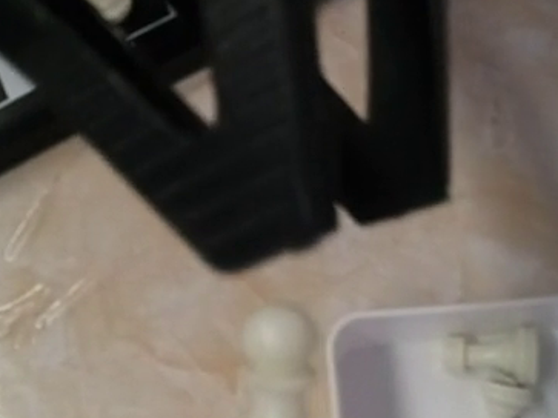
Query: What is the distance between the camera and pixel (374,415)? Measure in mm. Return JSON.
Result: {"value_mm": 230}
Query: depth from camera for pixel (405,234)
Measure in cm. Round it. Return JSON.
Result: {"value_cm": 25}
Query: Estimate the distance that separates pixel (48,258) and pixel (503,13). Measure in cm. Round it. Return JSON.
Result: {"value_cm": 18}
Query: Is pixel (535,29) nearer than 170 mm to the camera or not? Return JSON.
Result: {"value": false}
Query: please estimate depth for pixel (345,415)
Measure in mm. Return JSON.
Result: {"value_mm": 230}
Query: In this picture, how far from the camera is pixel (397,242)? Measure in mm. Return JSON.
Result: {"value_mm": 250}
